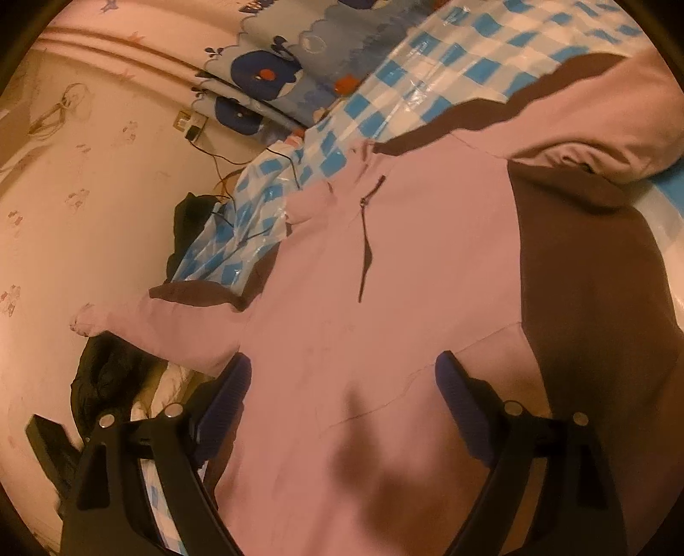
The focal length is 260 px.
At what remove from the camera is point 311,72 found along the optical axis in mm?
656

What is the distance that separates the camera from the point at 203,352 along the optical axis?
419 mm

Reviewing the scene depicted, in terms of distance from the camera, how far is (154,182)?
93.9cm

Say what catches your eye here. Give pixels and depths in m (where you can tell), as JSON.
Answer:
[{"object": "blue-and-white checked sheet", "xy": [428, 69], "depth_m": 0.355}, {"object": "short dark neck zip", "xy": [366, 240], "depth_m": 0.303}, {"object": "pink wall", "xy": [86, 193]}, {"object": "large pink sweatshirt", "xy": [385, 265]}, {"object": "blue cartoon-print quilt", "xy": [274, 69], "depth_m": 0.636}]

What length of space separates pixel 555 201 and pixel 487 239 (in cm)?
5.6

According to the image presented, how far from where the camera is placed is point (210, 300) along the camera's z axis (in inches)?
19.86

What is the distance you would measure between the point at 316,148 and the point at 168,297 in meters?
0.50

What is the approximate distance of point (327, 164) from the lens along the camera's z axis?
0.52 meters

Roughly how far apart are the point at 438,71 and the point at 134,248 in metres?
1.11

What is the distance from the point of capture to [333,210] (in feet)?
1.33

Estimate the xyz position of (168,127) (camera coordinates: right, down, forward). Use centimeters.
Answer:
(-79.1, -71.8, 82.6)

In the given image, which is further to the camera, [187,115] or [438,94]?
[187,115]

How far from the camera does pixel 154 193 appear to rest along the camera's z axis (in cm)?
92.7

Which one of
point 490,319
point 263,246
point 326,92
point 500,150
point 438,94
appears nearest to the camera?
point 490,319

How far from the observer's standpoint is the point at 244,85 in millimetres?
641

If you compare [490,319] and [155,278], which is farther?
[155,278]

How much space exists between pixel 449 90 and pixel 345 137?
0.822 feet

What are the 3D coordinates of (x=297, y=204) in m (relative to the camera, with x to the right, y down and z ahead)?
(-0.084, -0.149, 0.457)
